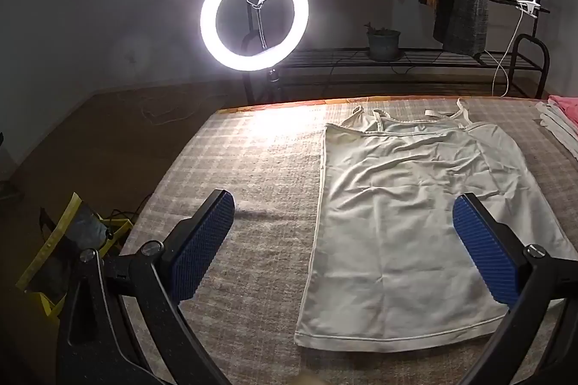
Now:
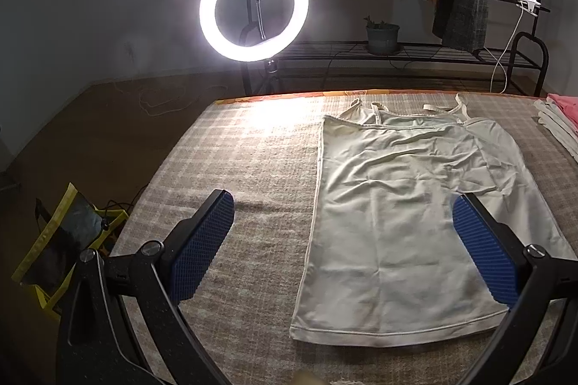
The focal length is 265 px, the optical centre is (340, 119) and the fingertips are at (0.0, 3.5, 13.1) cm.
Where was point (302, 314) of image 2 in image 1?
[306, 320]
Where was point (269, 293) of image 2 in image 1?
[274, 300]
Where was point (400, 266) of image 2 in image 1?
[404, 272]
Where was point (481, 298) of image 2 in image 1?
[485, 302]
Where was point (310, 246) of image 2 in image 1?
[314, 253]
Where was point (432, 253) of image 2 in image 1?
[436, 258]
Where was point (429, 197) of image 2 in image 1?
[431, 203]
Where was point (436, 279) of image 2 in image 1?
[439, 284]
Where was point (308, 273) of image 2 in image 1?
[312, 281]
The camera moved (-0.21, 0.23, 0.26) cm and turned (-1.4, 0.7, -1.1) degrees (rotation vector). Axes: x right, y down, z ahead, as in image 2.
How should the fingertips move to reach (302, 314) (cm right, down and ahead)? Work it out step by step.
Match in image 1: (306, 320)
Lens distortion: too large to triangulate
Estimated depth ≈ 21.9 cm
Right of the camera ≈ -4.0 cm
Down from the camera ≈ 20.4 cm
Offset = (right, down, depth) − fingertips = (-4.0, 20.4, 21.9) − (0.0, 3.5, 13.1) = (-4.0, 16.9, 8.8) cm
Is that point where the fingertips would close? no
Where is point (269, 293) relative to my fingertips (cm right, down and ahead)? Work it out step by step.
Match in image 1: (274, 300)
Lens distortion: too large to triangulate
Estimated depth ≈ 24.9 cm
Right of the camera ≈ -8.2 cm
Down from the camera ≈ 20.1 cm
Offset = (right, down, depth) − fingertips = (-8.2, 20.1, 24.9) − (0.0, 3.5, 13.1) = (-8.2, 16.6, 11.8) cm
Is that point where the fingertips would close? no
